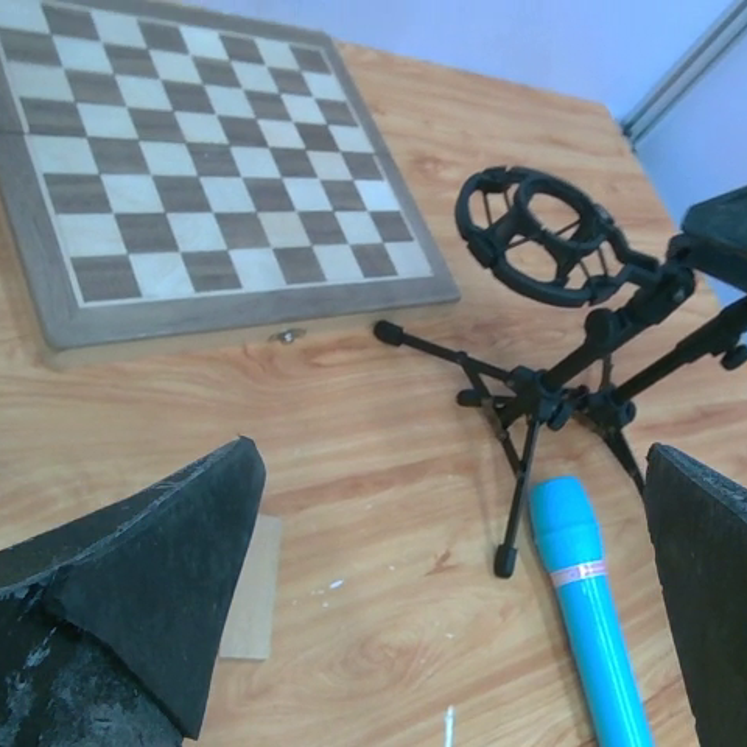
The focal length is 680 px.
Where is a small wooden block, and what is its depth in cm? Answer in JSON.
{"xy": [248, 626], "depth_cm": 34.1}
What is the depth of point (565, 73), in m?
0.823
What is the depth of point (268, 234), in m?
0.455
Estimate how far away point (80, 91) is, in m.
0.429
